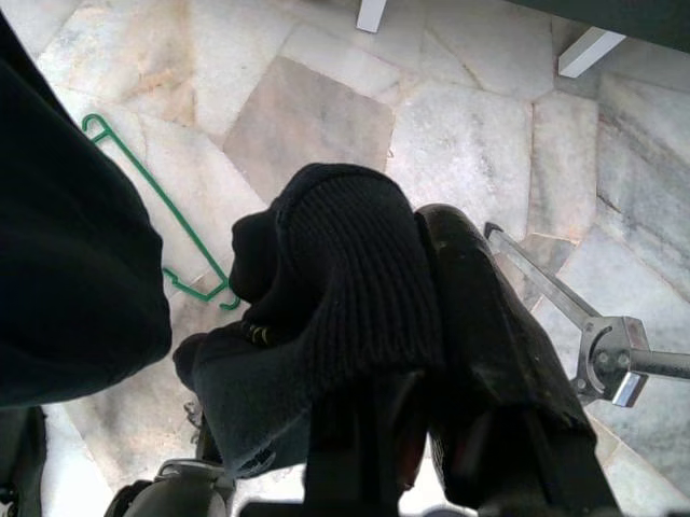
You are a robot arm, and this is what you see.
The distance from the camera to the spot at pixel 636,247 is 0.82 metres.
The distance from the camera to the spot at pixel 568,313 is 0.47 metres.
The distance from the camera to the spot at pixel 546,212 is 0.80 metres.
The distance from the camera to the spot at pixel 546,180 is 0.81 metres.
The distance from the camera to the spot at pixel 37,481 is 0.59 metres.
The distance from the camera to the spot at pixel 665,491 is 0.75 metres.
